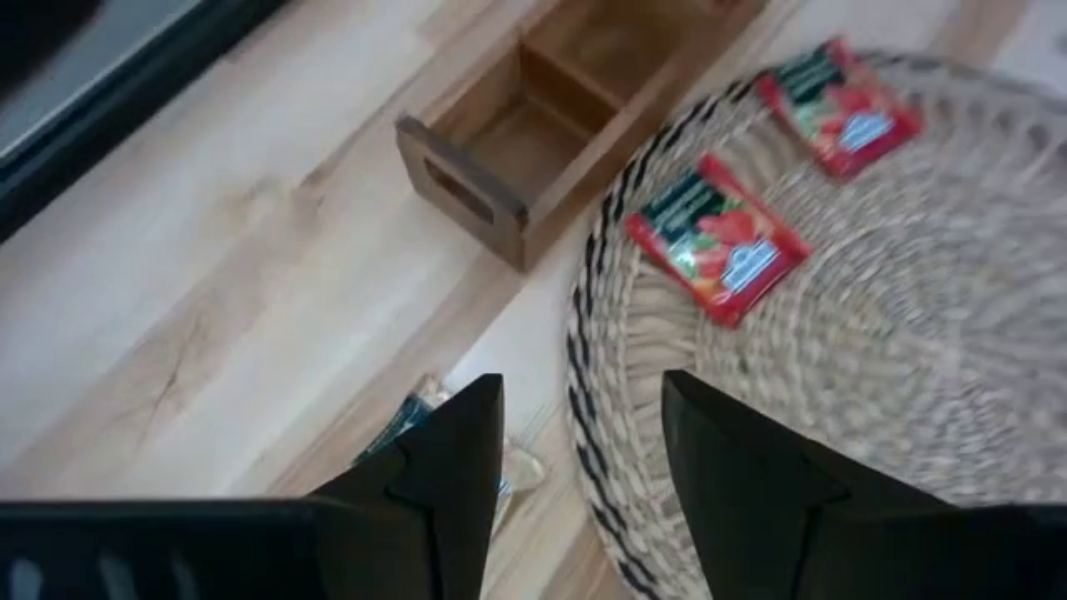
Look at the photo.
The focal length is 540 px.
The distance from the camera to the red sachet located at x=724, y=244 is 28 cm.
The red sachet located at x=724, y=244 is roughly 7 cm across.
